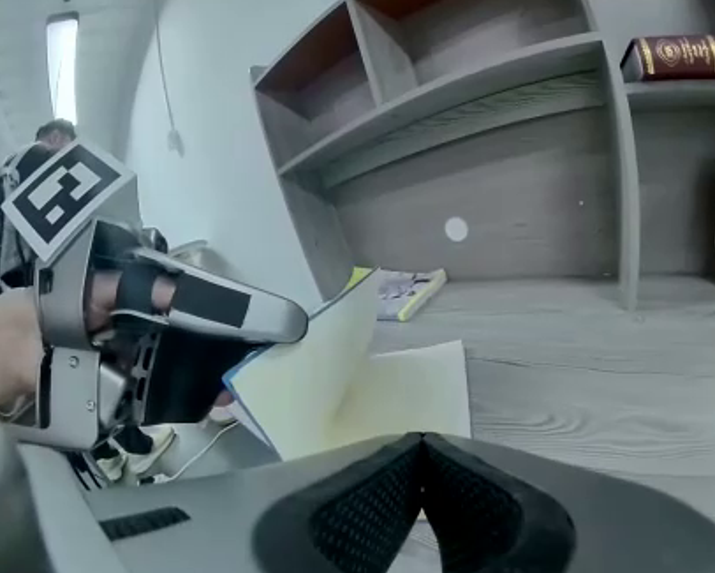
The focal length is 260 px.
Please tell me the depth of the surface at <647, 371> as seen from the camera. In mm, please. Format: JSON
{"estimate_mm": 146}

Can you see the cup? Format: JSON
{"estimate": false}

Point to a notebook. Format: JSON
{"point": [397, 379]}

